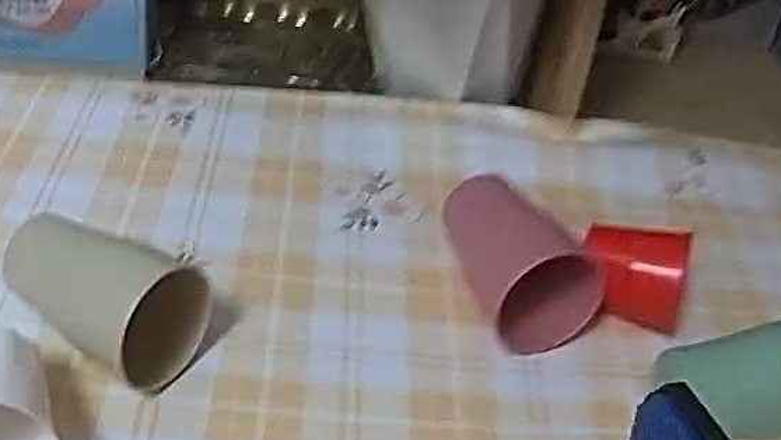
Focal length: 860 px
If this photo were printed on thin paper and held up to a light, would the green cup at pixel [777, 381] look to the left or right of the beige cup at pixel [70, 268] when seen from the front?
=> Right.
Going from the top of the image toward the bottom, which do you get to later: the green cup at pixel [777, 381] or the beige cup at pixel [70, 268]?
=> The green cup.
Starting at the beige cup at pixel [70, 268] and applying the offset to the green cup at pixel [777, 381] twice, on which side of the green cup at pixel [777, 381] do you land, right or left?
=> Right.
